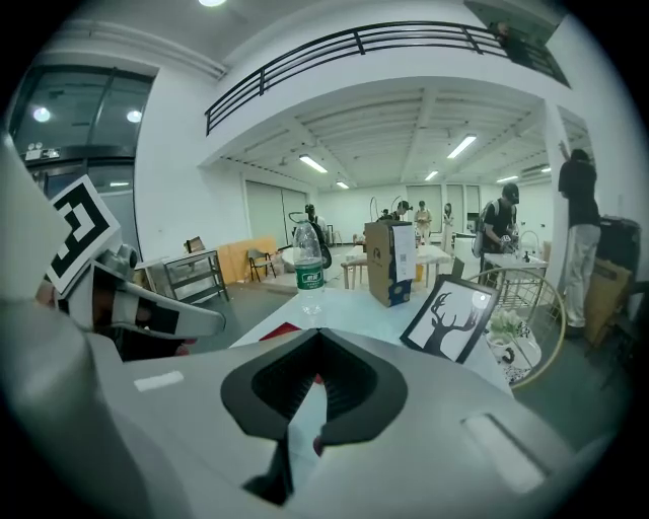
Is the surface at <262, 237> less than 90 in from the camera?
no
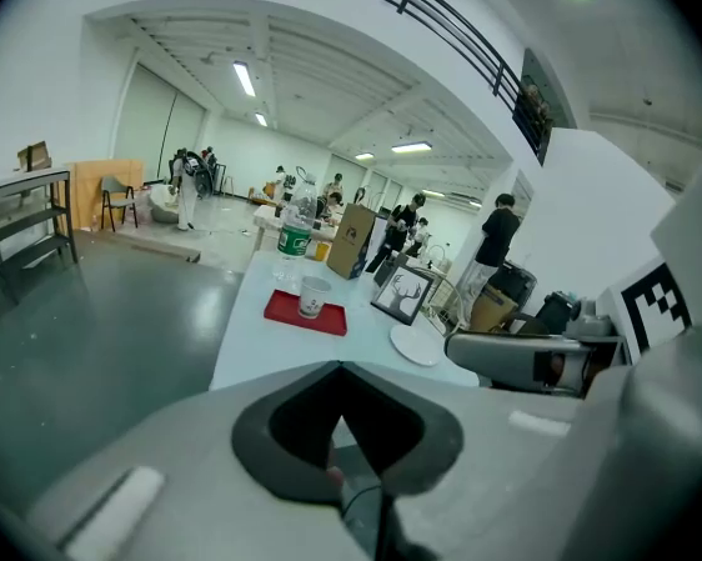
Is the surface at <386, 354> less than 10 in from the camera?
no
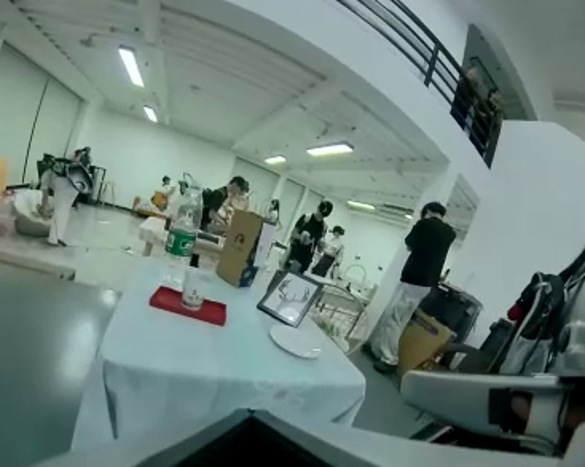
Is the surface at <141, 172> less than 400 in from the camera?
yes
